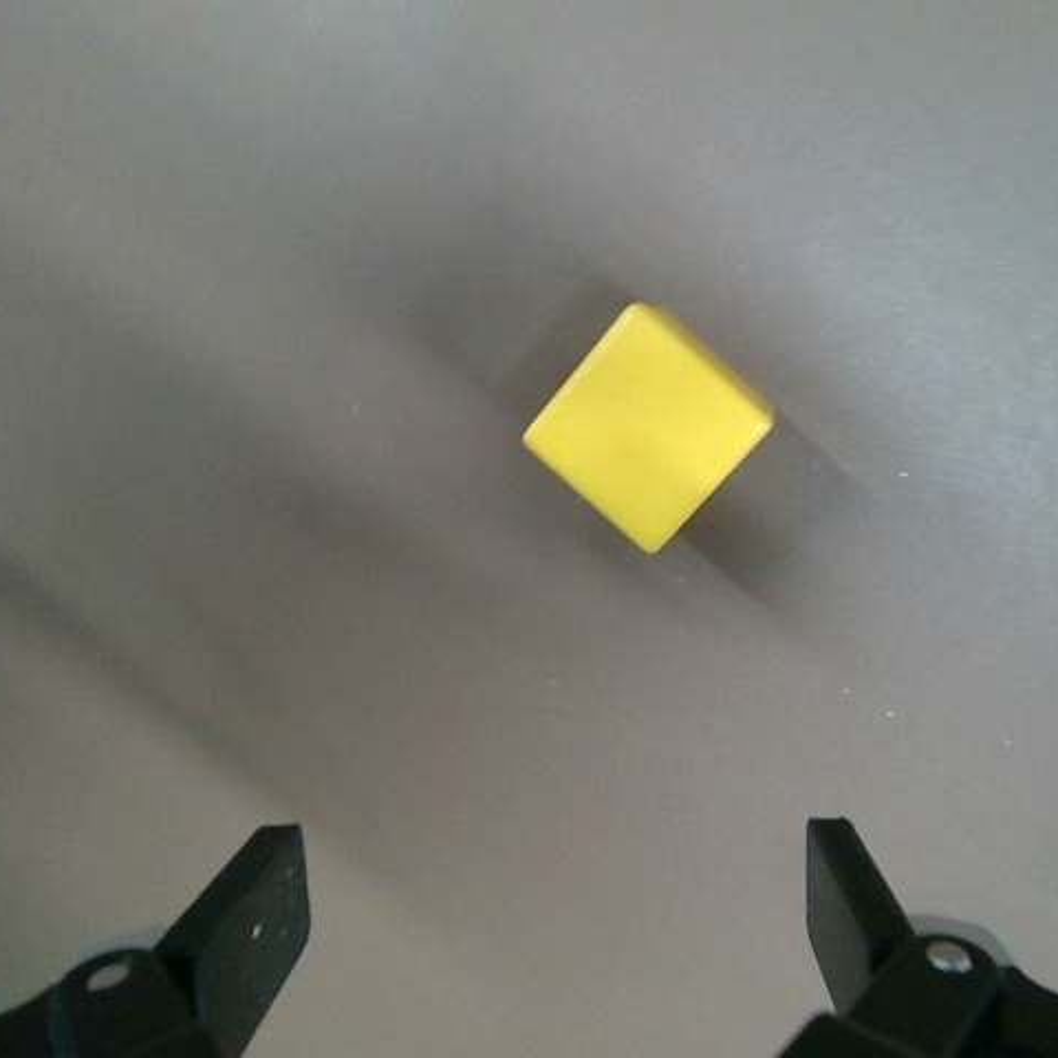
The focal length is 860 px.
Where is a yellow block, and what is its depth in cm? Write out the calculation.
Location: (649, 424)
Edge pixels: (585, 496), (712, 353)
Size in pixels = √((712 - 585)² + (496 - 353)²) = 191 px
True size ≈ 5.3 cm
Distance = focal length × true size / size in pixels = 860 × 5.3 / 191 = 23.9 cm
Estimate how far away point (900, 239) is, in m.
0.256
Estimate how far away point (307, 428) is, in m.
0.303
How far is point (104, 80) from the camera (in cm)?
28.9
